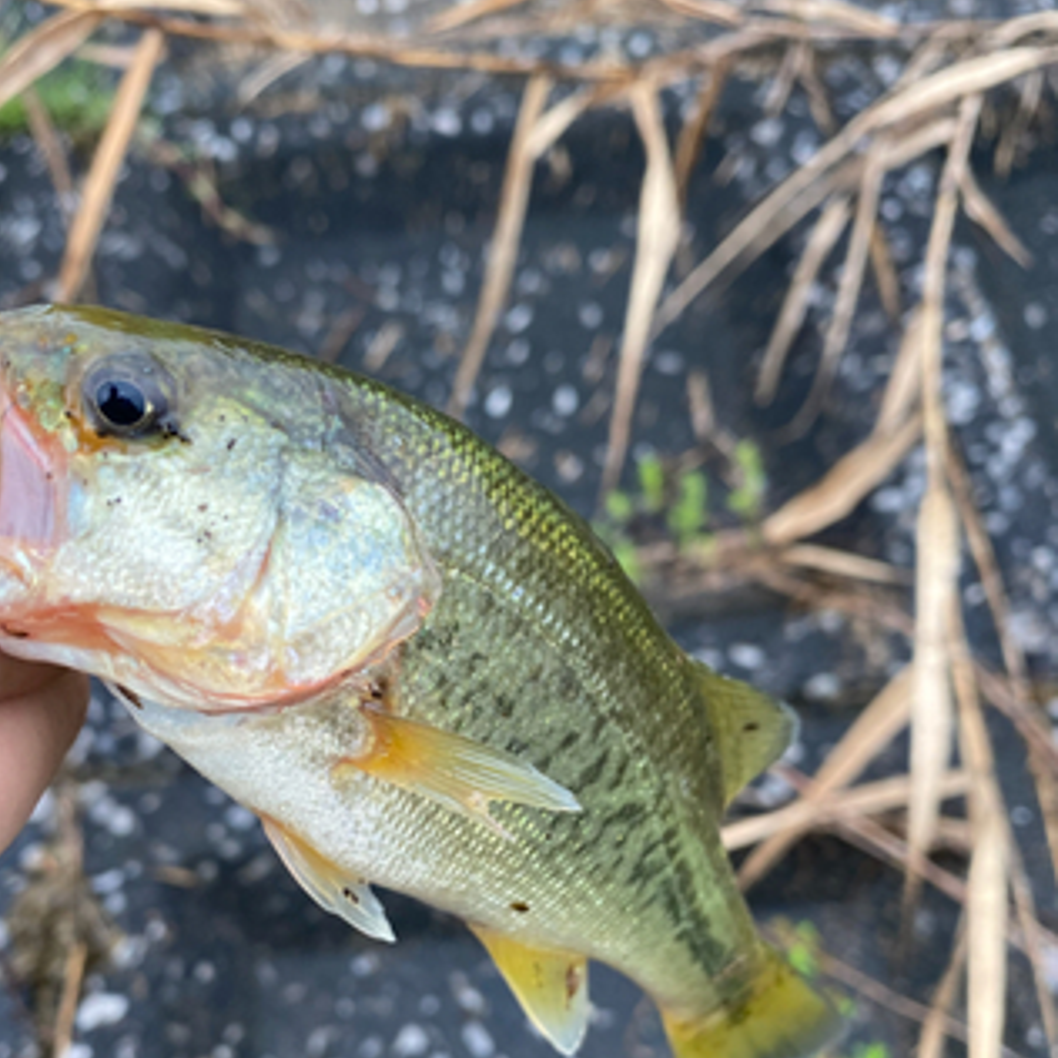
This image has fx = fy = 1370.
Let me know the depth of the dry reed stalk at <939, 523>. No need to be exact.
13 inches

